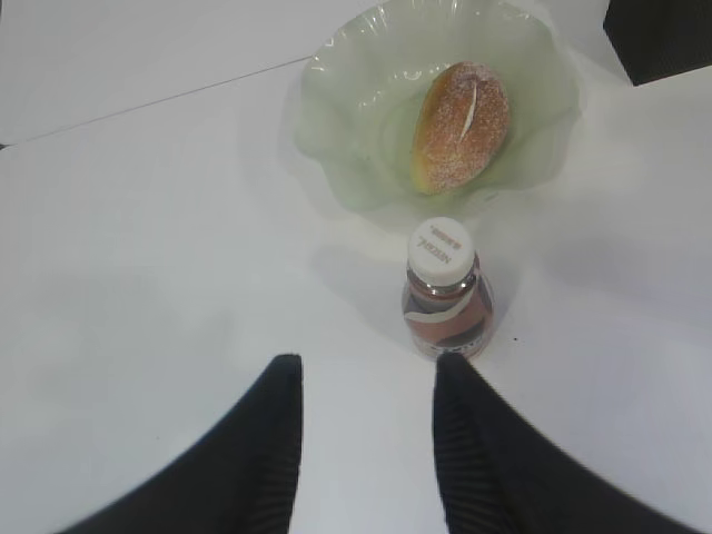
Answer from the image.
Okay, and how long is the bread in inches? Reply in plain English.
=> The real-world length of the bread comes to approximately 3.9 in.
